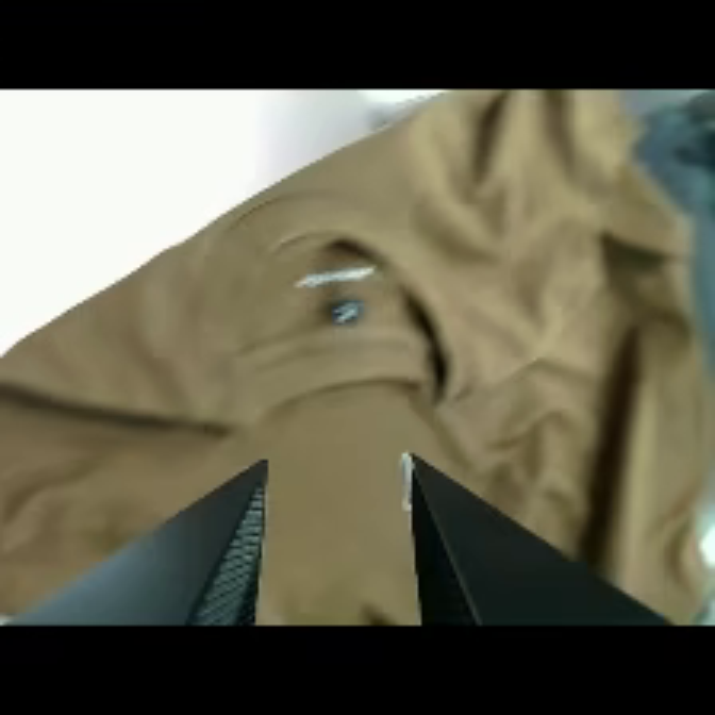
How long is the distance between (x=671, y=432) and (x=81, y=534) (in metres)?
0.435

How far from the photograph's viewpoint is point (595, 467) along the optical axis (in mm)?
551

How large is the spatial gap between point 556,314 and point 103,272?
31.4cm

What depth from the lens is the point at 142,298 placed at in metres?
0.325

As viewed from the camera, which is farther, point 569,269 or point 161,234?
point 569,269

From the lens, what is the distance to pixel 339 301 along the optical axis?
1.318ft

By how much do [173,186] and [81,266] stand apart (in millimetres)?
56

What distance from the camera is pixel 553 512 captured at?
1.713ft

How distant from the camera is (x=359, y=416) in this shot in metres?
0.409

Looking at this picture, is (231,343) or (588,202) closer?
(231,343)

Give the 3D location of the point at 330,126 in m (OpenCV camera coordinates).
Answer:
(-0.001, -0.126, 0.395)

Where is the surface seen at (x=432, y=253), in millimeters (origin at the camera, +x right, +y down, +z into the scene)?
(57, -67, 440)

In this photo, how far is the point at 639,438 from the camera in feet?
1.819

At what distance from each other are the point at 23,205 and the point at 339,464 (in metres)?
0.197

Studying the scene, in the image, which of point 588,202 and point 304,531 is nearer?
point 304,531

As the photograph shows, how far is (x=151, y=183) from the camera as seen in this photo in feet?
1.083

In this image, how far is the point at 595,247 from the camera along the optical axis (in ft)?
1.807

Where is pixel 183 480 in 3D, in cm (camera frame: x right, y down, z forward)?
(-6.7, 5.0, 34.3)

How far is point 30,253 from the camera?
0.980ft

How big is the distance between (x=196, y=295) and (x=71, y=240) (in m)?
0.059

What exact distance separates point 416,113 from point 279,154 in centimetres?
9.8
